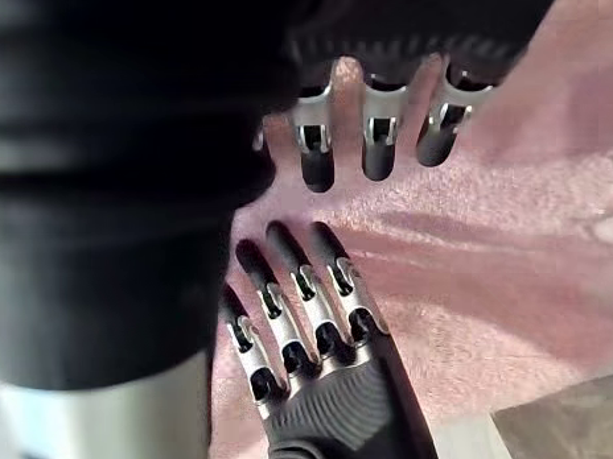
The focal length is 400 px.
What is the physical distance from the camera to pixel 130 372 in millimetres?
75

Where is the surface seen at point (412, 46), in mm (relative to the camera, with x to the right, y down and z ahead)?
(20, -34, 77)

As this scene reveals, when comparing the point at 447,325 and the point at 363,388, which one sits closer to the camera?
the point at 363,388

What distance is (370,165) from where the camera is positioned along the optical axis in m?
0.206

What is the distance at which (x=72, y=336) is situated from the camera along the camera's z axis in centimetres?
6.8

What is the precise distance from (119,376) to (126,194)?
4.1cm

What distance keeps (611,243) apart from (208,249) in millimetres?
316

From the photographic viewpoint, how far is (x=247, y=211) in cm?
24.8

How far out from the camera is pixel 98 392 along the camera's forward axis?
7.5 centimetres

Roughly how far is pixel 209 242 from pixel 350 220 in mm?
196

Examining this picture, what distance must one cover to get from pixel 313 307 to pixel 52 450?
146 mm

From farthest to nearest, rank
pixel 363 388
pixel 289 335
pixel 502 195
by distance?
pixel 502 195 → pixel 289 335 → pixel 363 388

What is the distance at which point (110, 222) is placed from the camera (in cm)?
5.3

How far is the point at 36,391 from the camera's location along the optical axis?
0.074 m

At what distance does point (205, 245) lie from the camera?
0.067m

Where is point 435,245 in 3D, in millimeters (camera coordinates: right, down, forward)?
(89, 11, 272)

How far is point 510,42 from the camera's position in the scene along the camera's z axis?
8.5 centimetres

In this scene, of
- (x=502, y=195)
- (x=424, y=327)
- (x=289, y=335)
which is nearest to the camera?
(x=289, y=335)

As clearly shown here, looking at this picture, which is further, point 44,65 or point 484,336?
point 484,336

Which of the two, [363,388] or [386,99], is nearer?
[386,99]

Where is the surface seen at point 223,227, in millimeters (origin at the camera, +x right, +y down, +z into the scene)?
(-14, 0, 70)

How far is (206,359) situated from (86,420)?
2.5cm
